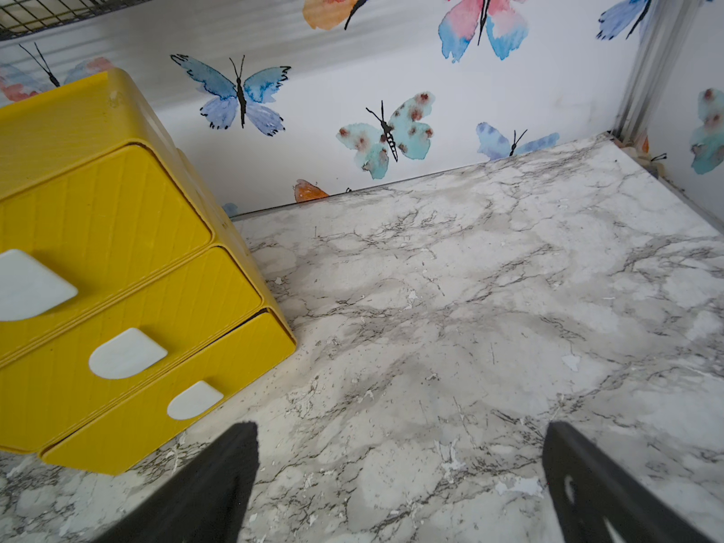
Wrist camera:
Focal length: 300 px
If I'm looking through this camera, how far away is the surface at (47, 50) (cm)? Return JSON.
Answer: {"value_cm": 39.6}
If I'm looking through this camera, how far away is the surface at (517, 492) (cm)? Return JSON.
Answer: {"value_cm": 21.4}
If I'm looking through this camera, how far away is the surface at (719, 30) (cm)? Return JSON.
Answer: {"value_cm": 30.9}
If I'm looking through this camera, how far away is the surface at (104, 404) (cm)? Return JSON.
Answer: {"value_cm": 24.9}
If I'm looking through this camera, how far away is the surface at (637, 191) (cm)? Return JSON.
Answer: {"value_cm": 35.1}
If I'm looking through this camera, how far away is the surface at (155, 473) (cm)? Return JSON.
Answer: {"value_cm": 29.3}
